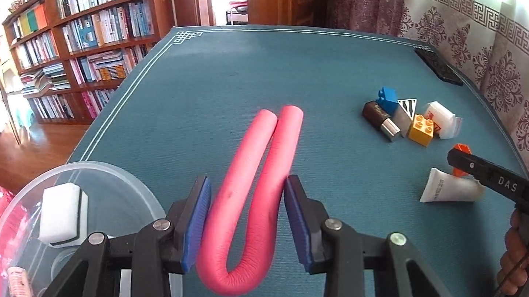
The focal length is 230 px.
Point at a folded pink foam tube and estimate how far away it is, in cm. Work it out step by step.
Location: (258, 185)
Edges: (218, 192), (279, 205)
Size in the image = √((279 − 218)² + (205 − 192)²) = 62 px
Real size ≈ 3.0 cm
Depth = focal length × real size / size in the image = 230 × 3.0 / 62 = 11.1 cm
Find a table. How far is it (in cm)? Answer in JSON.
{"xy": [233, 79], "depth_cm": 34.4}
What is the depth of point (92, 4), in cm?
94.3
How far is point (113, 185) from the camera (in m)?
0.175
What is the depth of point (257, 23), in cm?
59.8
